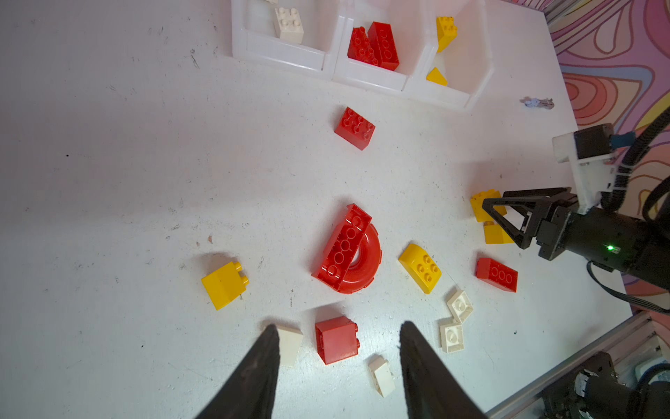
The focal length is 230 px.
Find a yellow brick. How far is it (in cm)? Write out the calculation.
Location: (415, 259)
Opposite edges: (411, 275), (431, 259)
Size in the image = √((431 - 411)² + (275 - 259)²) = 26 px
Actual size ≈ 3.6 cm
Depth = focal length × actual size / size in the image = 230 × 3.6 / 26 = 31.8 cm
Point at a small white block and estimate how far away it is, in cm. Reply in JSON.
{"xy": [380, 370], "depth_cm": 28.1}
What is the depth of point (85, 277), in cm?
21.2
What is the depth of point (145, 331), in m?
0.22
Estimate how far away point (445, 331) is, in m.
0.32
